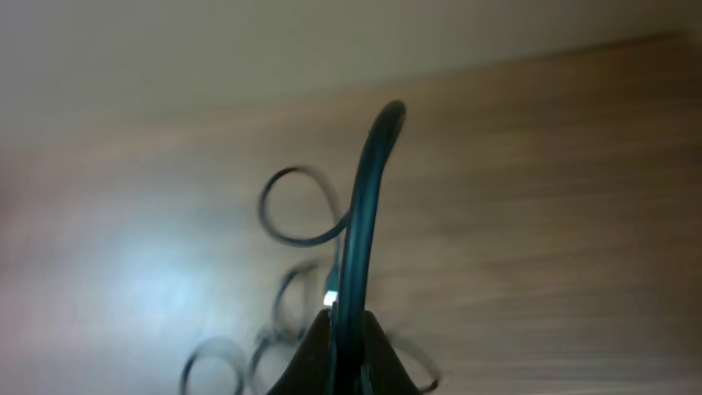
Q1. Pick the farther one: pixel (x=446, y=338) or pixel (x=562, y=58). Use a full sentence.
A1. Of pixel (x=446, y=338) and pixel (x=562, y=58), the one sitting further away is pixel (x=562, y=58).

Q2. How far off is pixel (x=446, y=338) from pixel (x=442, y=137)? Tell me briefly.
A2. distance from pixel (x=442, y=137) to pixel (x=446, y=338) is roughly 32 cm

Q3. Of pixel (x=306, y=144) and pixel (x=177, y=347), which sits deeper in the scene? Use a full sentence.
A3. Between pixel (x=306, y=144) and pixel (x=177, y=347), the greater distance from the camera belongs to pixel (x=306, y=144).

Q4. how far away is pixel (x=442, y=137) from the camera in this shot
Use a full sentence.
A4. As far as I can tell, pixel (x=442, y=137) is 60 cm from the camera.

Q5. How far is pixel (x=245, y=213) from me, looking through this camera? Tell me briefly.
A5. The camera is separated from pixel (x=245, y=213) by 61 cm.

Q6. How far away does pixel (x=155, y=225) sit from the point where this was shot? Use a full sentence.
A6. The distance from the camera to pixel (x=155, y=225) comes out to 62 cm.

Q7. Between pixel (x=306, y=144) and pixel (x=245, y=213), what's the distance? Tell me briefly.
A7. Between pixel (x=306, y=144) and pixel (x=245, y=213), the distance is 16 cm.

